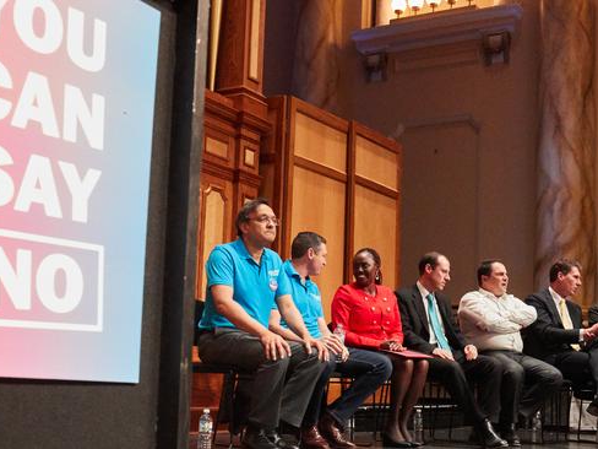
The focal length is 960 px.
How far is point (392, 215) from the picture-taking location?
8146mm

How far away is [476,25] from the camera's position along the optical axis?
9248mm

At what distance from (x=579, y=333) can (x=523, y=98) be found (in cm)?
403

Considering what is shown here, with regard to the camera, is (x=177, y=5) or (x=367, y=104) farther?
(x=367, y=104)

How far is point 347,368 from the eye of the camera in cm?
471

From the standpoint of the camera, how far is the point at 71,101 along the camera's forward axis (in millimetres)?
1349

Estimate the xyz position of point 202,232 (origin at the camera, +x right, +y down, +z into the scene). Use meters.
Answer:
(-0.62, 0.05, 6.23)

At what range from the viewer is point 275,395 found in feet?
12.6

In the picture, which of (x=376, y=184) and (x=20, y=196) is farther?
(x=376, y=184)

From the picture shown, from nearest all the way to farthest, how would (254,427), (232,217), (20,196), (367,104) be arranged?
(20,196)
(254,427)
(232,217)
(367,104)

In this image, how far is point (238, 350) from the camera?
394cm

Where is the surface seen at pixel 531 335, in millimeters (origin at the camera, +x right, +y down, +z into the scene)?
(1421, 679, 5829)

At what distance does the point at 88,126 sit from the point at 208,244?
4.93m

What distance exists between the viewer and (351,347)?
4956 millimetres

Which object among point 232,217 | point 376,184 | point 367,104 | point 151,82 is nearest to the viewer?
point 151,82

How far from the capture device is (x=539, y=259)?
856cm

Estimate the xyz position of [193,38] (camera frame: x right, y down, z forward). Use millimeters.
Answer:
(-167, -293, 1518)

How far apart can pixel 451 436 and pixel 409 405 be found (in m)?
1.26

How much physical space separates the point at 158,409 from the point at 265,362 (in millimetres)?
2417

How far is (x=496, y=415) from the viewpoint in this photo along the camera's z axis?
518cm

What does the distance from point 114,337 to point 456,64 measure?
8.50 meters

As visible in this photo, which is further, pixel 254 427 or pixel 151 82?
pixel 254 427

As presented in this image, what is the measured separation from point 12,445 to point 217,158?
530 cm
